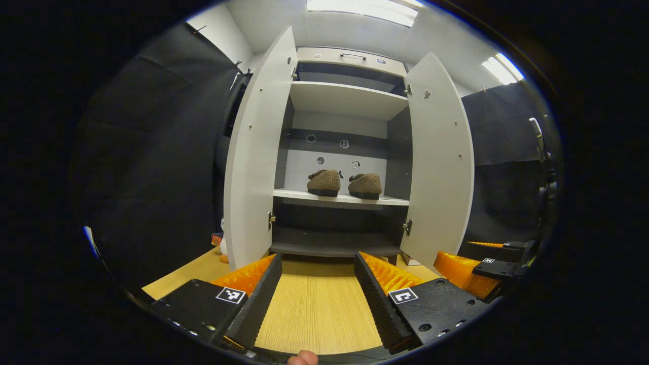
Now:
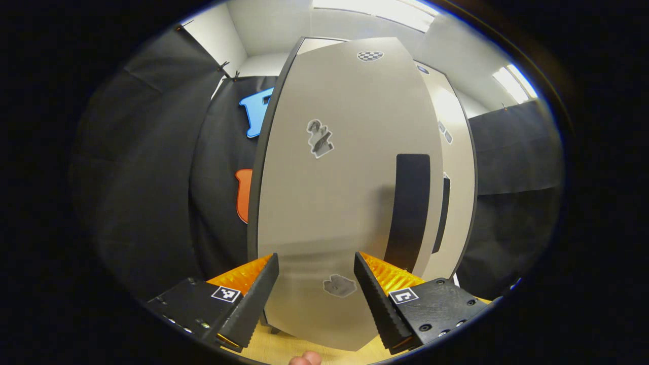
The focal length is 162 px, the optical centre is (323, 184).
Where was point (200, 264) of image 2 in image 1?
[214, 220]
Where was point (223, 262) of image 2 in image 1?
hidden
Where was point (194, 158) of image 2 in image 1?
[218, 134]
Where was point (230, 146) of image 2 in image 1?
hidden
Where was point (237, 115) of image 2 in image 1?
hidden
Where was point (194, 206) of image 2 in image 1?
[216, 169]
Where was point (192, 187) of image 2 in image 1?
[216, 155]
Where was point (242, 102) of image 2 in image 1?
hidden
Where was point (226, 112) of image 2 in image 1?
hidden
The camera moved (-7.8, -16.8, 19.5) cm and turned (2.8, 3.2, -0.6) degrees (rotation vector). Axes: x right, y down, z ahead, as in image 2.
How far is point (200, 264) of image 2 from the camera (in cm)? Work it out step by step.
In image 1: (214, 220)
Lens distortion: too large to triangulate
Estimated depth ≈ 50.3 cm
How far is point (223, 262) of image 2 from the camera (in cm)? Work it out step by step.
In image 1: hidden, so can't triangulate
Estimated depth ≈ 56.1 cm
